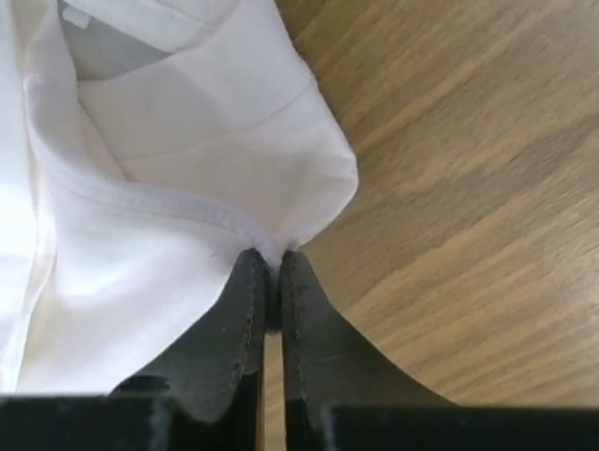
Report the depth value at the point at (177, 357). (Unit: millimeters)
84mm

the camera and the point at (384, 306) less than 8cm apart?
no

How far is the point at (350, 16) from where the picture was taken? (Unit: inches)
6.0in

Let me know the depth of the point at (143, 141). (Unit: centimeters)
16.5cm

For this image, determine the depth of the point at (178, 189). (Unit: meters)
0.168m

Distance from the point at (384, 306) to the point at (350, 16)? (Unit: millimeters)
94mm

